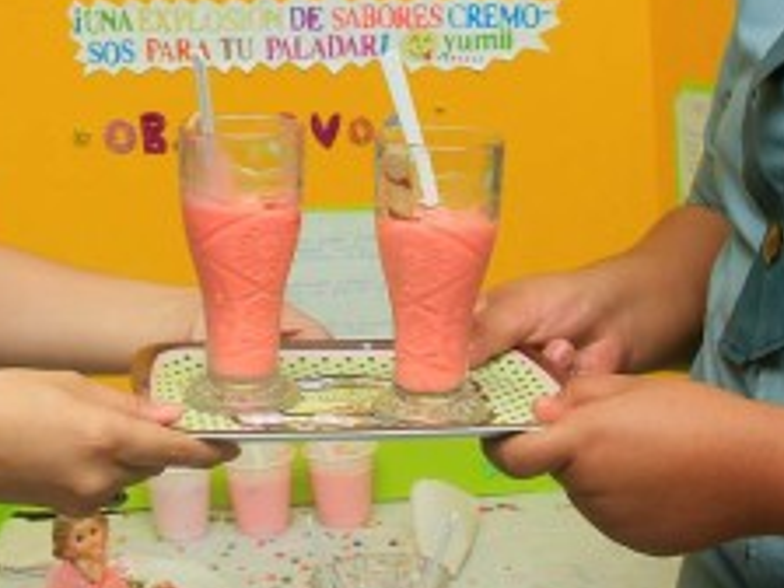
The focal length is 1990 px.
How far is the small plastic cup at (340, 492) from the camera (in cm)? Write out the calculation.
Edge pixels: (339, 442), (339, 531)
True size: about 11.8 cm
Size in pixels = 531 - 442 = 89 px
Distance = focal length * true size / size in pixels = 1990 * 11.8 / 89 = 263.8 cm
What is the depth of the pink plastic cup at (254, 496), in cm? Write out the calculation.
Edge pixels: (258, 442), (258, 539)
True size: about 12.7 cm
Size in pixels = 539 - 442 = 97 px
Distance = focal length * true size / size in pixels = 1990 * 12.7 / 97 = 260.5 cm
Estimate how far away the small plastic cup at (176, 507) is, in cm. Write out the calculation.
Edge pixels: (179, 469), (179, 545)
True size: about 10.0 cm
Size in pixels = 545 - 469 = 76 px
Distance = focal length * true size / size in pixels = 1990 * 10.0 / 76 = 261.8 cm
